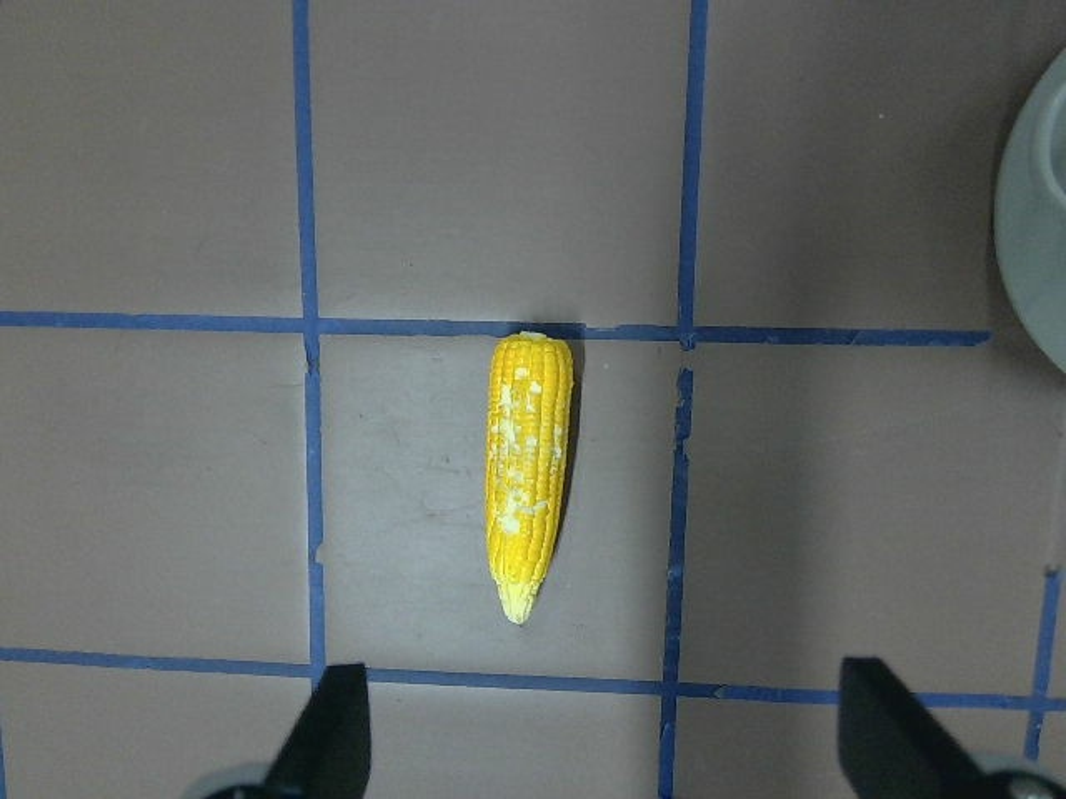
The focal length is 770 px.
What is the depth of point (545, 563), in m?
0.481
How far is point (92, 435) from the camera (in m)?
0.519
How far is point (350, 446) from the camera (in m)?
0.510
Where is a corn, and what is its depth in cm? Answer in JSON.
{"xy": [530, 378], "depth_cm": 44.4}
